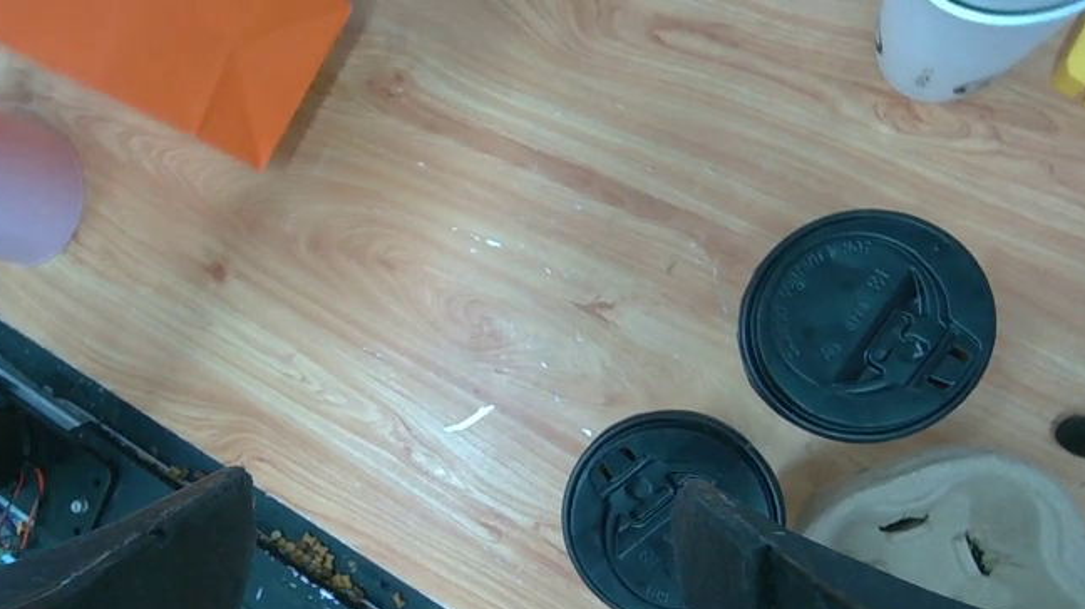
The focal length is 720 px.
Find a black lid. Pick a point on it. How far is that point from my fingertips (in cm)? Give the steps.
Where the fingertips would meet: pixel (461, 484), depth ~ 14.9 cm
Black lid: pixel (869, 301), depth ~ 26.6 cm
Forward = object depth - fingertip depth = 26.6 - 14.9 = 11.7 cm
Right of the fingertips ~ 14.7 cm
Down from the fingertips ~ -5.4 cm
Straight-line distance = sqrt(forward**2 + right**2 + down**2) = sqrt(11.7**2 + 14.7**2 + (-5.4)**2) = 19.5 cm
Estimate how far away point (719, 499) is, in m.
0.123
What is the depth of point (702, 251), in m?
0.396
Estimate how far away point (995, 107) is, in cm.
35.4
